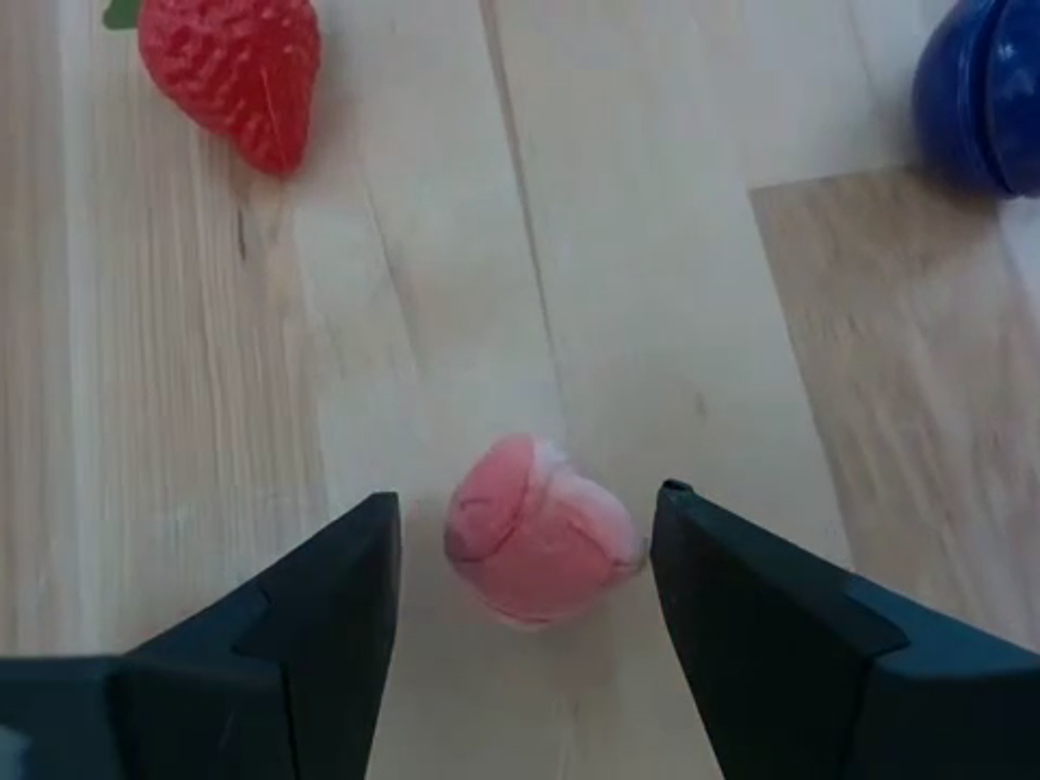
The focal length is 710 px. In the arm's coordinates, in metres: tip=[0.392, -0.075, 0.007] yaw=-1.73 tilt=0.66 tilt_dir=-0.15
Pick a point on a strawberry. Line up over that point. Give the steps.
Strawberry: pixel (239, 70)
Spot straight below the gripper: (522, 520)
Offset right in the image: about -0.047 m
Offset up in the image: about 0.073 m
Image right, in the arm's axes = (cos(yaw), sin(yaw)) = (cos(-1.73), sin(-1.73)) = (-0.159, -0.987)
Image up, in the arm's axes = (-sin(yaw), cos(yaw)) = (0.987, -0.159)
Move = offset right * image right + offset up * image up = -0.047 * (-0.159, -0.987) + 0.073 * (0.987, -0.159) = (0.080, 0.035) m
New position = tip + move = (0.392, -0.075) + (0.080, 0.035) = (0.472, -0.040) m
Length of the move = sqrt(0.080^2 + 0.035^2) = 0.087 m
Already lined up (within 0.02 m)? 0.087 >= 0.02, so no
